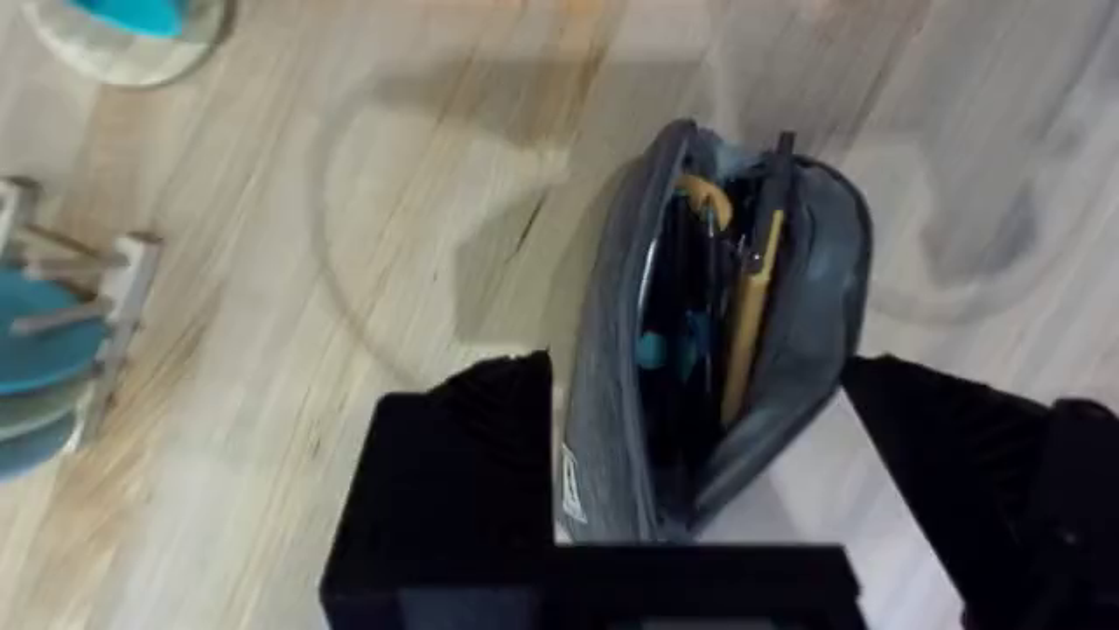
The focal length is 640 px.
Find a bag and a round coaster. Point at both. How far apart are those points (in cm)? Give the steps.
Bag: at (682, 448), depth ~ 32.3 cm
Round coaster: at (130, 60), depth ~ 31.8 cm
Offset in the image plane ~ 33.9 cm
Depth offset = 32.3 - 31.8 = 0.5 cm
Distance = sqrt(offset in the image plane**2 + depth offset**2) = sqrt(33.9**2 + 0.5**2) = 33.9 cm
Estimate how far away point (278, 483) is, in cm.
36.9
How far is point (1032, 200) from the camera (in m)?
0.34
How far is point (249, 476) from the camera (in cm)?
36.8
